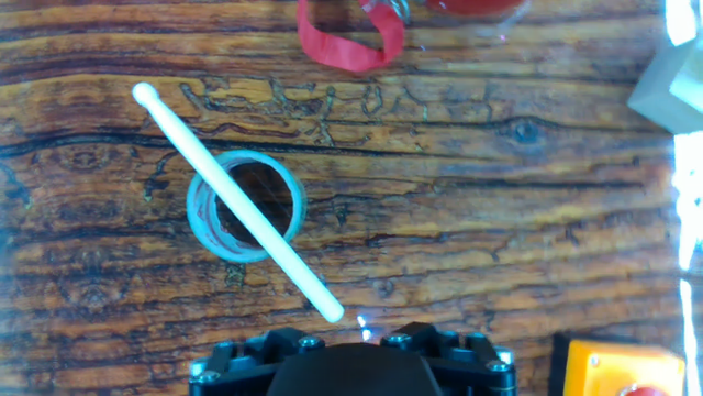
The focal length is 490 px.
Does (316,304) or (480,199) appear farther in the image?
(480,199)

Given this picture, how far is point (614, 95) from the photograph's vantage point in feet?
1.424

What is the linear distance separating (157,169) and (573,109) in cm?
36.4

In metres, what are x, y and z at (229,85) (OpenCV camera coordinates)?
(-0.109, -0.103, 0.427)

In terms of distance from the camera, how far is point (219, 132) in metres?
0.428

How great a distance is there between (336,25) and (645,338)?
15.17 inches

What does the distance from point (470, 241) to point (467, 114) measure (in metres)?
0.110

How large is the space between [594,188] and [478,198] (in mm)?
102

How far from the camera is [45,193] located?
426 millimetres

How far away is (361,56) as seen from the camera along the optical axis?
1.375 ft

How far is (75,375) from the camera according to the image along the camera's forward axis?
1.414ft

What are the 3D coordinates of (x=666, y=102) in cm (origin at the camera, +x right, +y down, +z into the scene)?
(24.6, -8.1, 39.4)

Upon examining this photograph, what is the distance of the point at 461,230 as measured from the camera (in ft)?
1.429

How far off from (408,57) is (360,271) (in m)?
0.190

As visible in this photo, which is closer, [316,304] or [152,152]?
[316,304]

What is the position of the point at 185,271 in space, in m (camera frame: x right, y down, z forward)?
(-0.148, 0.057, 0.431)

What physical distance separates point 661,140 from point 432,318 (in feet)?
0.834

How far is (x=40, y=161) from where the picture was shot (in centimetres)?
42.5

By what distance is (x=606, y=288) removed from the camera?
43.9 cm

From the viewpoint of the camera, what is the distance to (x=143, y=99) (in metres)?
0.355

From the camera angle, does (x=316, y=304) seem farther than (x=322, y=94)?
No
